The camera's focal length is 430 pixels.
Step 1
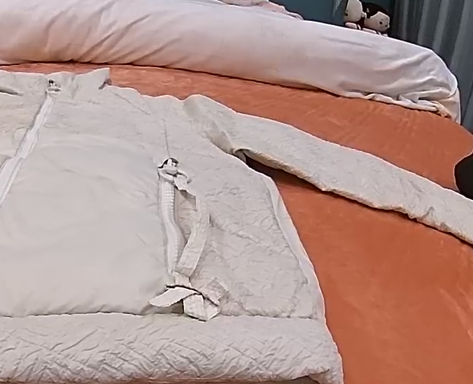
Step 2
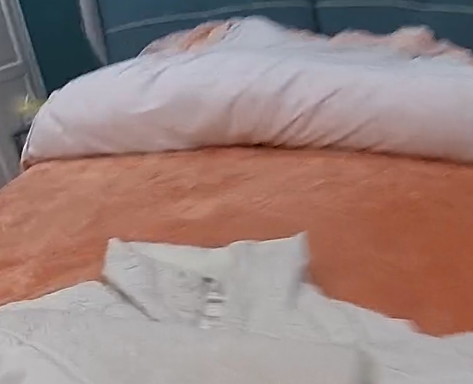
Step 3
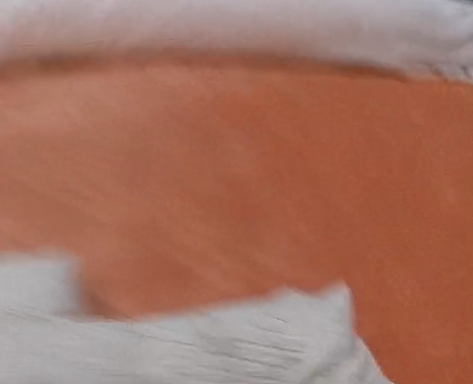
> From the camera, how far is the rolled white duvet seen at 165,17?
72.2 cm or so.
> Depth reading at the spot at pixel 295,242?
Maybe 30.8 cm.
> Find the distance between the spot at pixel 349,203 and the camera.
Close to 36.2 cm.
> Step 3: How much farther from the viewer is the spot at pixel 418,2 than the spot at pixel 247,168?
by 41.0 cm
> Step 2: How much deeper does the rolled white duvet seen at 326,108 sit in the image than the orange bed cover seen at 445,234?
By about 31.0 cm.
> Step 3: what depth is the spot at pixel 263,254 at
I'd estimate 29.4 cm.
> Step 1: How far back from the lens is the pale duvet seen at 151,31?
I'd estimate 97.5 cm.
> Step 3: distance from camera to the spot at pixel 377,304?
The depth is 26.2 cm.
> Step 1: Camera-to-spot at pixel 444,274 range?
The depth is 43.6 cm.
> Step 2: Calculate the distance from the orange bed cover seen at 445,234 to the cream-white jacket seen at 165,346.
Around 43.5 cm.
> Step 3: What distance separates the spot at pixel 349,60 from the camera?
I'd estimate 78.2 cm.
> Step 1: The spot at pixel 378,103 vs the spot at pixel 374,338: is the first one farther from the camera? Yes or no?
yes
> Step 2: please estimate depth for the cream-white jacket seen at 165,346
It's 34.5 cm away.
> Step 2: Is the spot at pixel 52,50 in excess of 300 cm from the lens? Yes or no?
no
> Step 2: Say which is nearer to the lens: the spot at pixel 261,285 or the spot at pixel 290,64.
The spot at pixel 261,285, I think.
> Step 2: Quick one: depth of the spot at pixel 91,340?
Roughly 35.5 cm.
